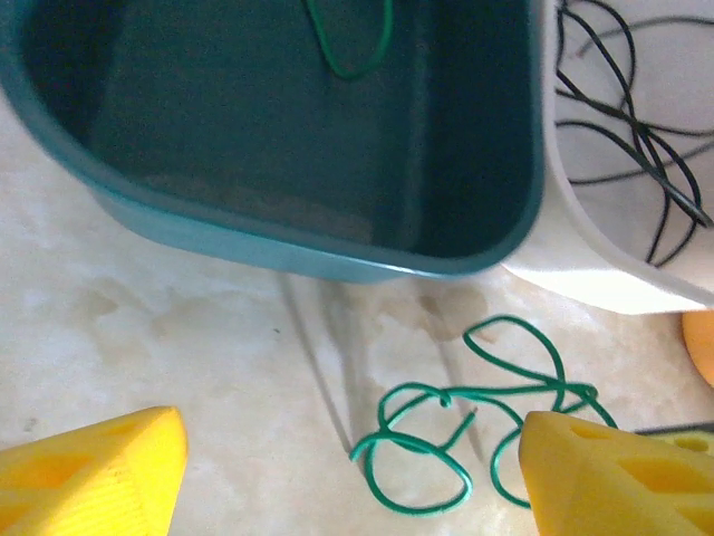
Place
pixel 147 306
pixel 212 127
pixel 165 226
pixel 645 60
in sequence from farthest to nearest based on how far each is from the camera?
pixel 645 60, pixel 212 127, pixel 147 306, pixel 165 226

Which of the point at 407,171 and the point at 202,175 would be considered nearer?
the point at 202,175

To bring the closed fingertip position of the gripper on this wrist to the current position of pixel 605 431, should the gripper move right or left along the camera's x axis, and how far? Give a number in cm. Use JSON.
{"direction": "right", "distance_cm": 4.6}

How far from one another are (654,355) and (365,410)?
0.193 metres

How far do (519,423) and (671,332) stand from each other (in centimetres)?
14.1

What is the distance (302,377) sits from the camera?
17.0 centimetres

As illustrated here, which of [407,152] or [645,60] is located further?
[645,60]

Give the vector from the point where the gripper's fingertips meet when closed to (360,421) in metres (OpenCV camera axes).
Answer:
(0.004, 0.025, 0.081)

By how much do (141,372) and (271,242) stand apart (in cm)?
7.3

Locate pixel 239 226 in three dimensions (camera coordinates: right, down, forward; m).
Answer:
(-0.027, -0.011, 0.106)

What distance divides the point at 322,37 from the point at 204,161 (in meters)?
0.089

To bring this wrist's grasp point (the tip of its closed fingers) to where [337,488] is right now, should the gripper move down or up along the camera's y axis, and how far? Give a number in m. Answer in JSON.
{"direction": "down", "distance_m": 0.048}

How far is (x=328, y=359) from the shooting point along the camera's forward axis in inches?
6.92

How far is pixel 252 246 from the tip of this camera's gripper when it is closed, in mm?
63

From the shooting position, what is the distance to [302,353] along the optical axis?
6.77 inches

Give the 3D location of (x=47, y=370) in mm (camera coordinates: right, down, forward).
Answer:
(-95, 31, 137)

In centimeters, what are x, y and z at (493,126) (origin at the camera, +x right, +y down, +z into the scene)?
(5.8, -5.9, 17.7)

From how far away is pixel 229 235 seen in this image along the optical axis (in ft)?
0.364

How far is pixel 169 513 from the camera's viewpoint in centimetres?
8.8

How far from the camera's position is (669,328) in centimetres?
27.0

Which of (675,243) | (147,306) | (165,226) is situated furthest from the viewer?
(675,243)

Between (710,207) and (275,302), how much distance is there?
24.9 centimetres

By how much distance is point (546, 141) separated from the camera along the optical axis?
16.0 cm

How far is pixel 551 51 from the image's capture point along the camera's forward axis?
0.174m

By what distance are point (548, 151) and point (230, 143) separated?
12.2cm

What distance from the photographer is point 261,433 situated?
0.159 meters

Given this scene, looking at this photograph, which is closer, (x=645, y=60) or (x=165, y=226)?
(x=165, y=226)
